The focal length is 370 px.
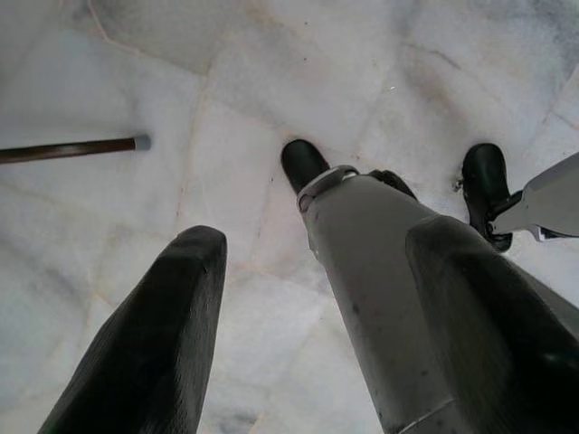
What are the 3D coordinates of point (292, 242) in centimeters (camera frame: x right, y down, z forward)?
(-0.2, 4.7, 63.8)

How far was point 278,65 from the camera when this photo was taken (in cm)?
57.9

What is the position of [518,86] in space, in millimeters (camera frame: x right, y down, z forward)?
(369, -213, 593)

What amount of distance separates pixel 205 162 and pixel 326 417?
1.776 ft

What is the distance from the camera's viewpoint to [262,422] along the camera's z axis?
0.712 meters

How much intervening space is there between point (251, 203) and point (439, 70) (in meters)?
0.377

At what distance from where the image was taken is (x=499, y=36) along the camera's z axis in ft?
1.896

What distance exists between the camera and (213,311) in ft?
0.285

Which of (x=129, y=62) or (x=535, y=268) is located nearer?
(x=129, y=62)

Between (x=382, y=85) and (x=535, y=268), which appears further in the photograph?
(x=535, y=268)

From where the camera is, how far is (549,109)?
23.69 inches

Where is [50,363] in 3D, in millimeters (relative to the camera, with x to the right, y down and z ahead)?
(-461, 279, 682)

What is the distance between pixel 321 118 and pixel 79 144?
36.8cm

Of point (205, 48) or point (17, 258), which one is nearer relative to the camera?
point (205, 48)

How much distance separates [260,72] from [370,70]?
17.7 centimetres

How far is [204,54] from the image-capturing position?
573 mm

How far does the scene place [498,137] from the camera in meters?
0.609

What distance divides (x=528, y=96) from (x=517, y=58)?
0.064 metres

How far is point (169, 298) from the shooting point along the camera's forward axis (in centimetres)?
6.5

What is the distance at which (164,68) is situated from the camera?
1.888 ft

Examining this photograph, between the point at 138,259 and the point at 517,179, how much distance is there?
67.5cm
